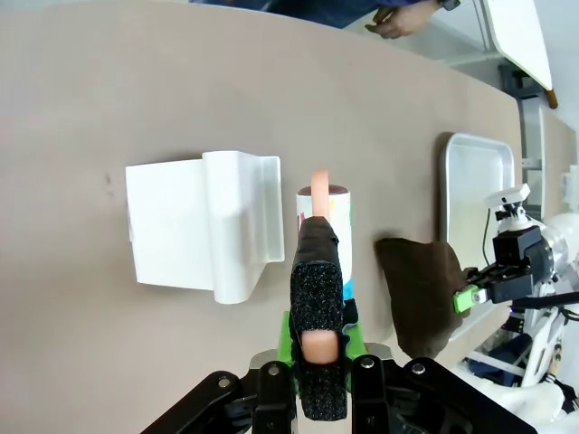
Please report the distance between the lens and the table at pixel (136, 89). Use cm. Reply in plain English. -> Its depth is about 24.8 cm.
Point (224, 366) from the table at pixel (136, 89), distance in cm? Reply in plain English. -> My estimate is 29.0 cm.
How far is point (43, 212) from me, looking through this camera in cm? Reply in plain English. -> 22.0 cm from the camera.
How far do you reckon point (545, 143) is from point (43, 149) in cm? Reply in plain English. -> roughly 195.7 cm
